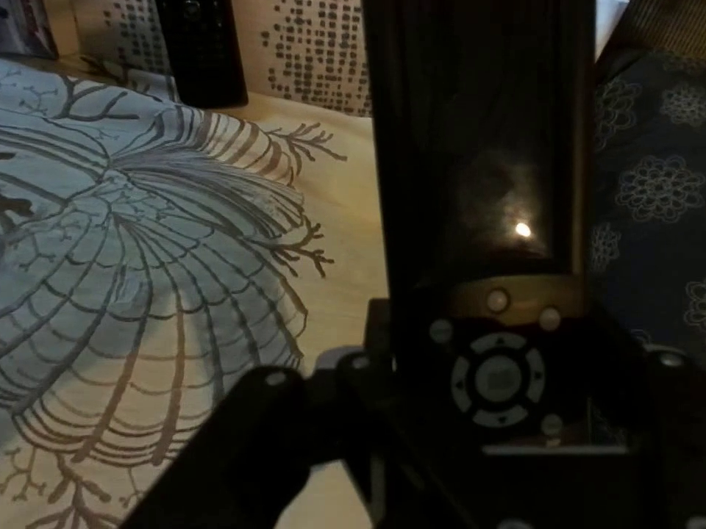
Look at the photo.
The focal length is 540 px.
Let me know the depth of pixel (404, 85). roughly 5.5 in
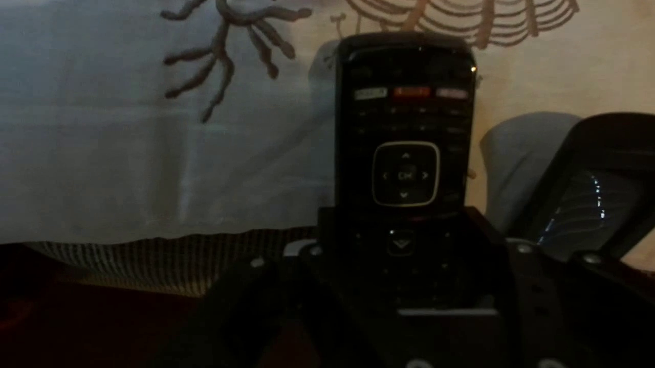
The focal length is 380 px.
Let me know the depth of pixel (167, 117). roughly 5.8 in
